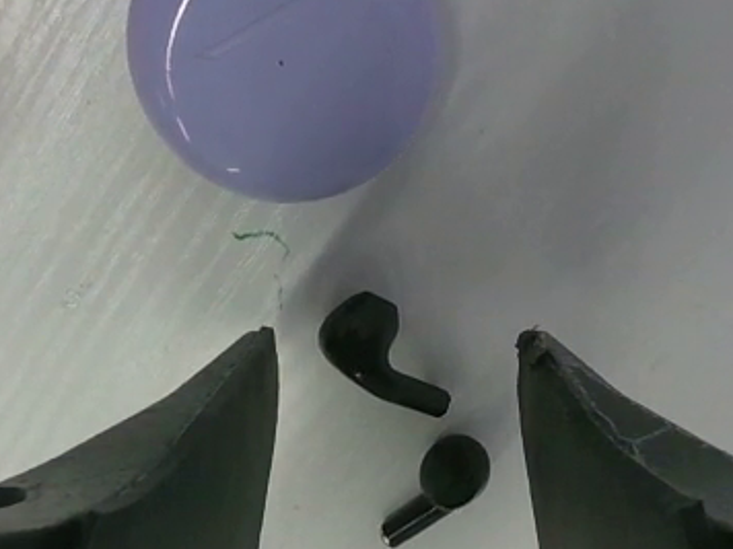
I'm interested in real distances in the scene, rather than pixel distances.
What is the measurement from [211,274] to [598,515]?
9.2 centimetres

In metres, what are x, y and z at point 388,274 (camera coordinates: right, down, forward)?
(0.004, 0.000, 0.158)

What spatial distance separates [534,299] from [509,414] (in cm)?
2.7

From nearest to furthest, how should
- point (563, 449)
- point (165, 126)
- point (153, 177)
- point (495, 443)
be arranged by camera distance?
point (563, 449) → point (165, 126) → point (153, 177) → point (495, 443)

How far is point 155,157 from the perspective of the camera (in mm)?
148

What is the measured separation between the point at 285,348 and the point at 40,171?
0.06m

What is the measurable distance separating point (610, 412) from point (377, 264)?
2.59 inches

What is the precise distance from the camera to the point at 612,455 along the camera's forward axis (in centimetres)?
8.7

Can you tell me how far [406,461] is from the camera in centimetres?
17.5

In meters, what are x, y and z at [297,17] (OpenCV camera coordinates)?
(-0.010, -0.039, 0.120)

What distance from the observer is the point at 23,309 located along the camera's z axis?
6.26 inches

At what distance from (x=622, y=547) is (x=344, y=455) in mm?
101

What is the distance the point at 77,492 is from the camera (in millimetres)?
78

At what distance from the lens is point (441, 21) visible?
0.14 m

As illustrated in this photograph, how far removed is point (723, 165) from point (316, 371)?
90 millimetres

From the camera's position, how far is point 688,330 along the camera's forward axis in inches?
6.45

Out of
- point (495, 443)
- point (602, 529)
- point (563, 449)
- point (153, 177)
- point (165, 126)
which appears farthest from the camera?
point (495, 443)

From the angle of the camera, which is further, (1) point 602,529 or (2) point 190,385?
(2) point 190,385

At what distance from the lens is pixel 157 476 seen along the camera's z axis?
8.3 cm

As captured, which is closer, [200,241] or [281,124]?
[281,124]

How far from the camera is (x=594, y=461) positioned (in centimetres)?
9.0

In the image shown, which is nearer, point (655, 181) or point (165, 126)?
point (165, 126)

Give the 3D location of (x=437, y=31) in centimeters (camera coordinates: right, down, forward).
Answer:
(1.1, -3.9, 12.7)
